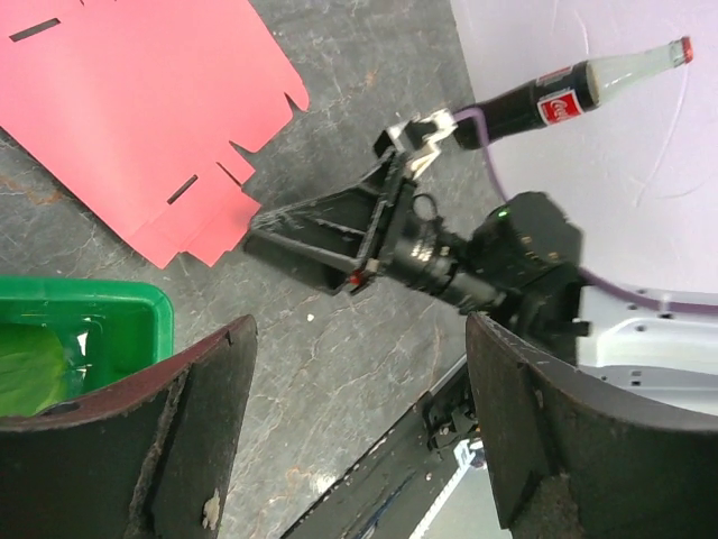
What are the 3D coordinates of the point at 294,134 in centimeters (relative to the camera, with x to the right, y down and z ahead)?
(-6.7, -12.8, 41.3)

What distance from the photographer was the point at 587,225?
70.9 cm

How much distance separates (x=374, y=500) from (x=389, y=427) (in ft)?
0.235

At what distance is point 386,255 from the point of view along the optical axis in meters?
0.312

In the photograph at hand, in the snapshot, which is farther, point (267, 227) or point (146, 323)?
point (267, 227)

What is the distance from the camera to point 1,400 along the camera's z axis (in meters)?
0.179

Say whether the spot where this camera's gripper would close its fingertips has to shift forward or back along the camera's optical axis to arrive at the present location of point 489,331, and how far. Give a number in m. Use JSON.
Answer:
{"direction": "back", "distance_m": 0.021}

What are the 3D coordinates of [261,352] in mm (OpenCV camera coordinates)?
(-85, 67, 361)

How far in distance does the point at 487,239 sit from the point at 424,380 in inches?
10.19

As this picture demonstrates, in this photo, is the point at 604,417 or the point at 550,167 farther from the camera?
the point at 550,167

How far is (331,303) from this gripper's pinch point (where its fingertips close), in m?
0.276

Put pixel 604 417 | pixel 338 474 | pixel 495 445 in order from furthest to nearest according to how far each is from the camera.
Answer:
pixel 338 474, pixel 495 445, pixel 604 417

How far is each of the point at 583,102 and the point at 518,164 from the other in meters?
0.206

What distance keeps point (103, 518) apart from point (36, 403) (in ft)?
0.519

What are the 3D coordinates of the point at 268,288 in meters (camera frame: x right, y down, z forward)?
(-0.082, 0.015, 0.372)

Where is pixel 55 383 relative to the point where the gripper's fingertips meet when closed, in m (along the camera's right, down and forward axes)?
(-0.138, 0.031, 0.047)

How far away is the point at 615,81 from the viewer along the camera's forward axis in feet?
1.688

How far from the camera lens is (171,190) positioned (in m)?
0.318

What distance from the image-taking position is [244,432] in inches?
13.38

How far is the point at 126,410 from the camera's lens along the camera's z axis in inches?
2.94

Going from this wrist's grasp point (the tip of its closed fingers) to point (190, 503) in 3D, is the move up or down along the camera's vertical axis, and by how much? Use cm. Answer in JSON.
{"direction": "down", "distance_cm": 3.1}

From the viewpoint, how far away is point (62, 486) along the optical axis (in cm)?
5.6

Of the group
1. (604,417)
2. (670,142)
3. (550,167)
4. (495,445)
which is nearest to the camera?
(604,417)

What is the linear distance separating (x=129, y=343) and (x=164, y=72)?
0.203 meters

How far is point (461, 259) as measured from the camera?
34.4cm

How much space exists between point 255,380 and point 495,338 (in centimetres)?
27.1

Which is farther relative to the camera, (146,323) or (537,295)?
(537,295)
